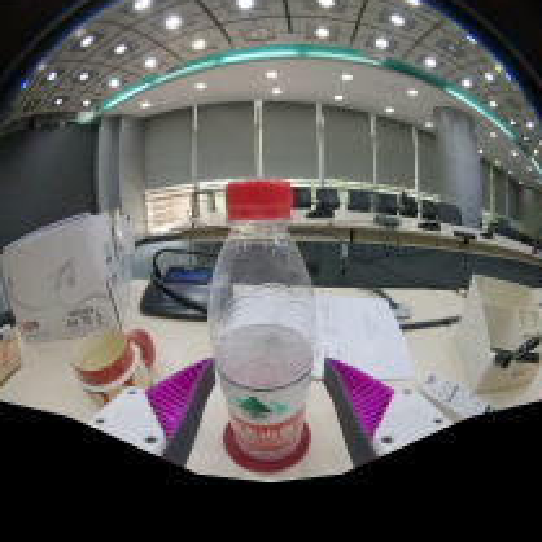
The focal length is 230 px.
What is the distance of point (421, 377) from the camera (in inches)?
9.21

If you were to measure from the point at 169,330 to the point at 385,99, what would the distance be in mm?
5030

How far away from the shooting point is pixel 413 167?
4.517m

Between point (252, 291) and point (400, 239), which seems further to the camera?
point (400, 239)

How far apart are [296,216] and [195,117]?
417.2 centimetres

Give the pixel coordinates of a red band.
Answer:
(112, 377)

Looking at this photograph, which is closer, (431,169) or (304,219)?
(304,219)

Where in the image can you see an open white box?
(499, 325)

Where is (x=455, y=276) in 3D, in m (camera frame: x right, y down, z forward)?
(1.698, 0.035, 1.560)

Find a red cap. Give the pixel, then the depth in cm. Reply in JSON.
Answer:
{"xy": [260, 200], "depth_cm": 9.5}

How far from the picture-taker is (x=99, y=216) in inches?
12.05

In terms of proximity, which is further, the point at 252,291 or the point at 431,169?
the point at 431,169

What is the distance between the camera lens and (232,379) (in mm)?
113

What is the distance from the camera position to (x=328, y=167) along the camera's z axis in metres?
4.594

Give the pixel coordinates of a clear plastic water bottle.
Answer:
(265, 312)

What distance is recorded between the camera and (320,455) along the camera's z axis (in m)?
0.159

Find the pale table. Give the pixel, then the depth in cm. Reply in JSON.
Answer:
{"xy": [434, 348], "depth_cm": 28.2}

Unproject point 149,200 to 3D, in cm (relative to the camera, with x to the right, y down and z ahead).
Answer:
(-284.3, -165.2, 456.6)

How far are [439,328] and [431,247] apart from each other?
137.9 centimetres

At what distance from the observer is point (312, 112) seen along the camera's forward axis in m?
4.111

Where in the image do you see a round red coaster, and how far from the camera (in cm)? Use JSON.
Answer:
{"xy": [268, 465], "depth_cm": 15.1}

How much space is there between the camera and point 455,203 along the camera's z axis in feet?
9.356

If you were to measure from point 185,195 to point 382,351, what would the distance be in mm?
5127
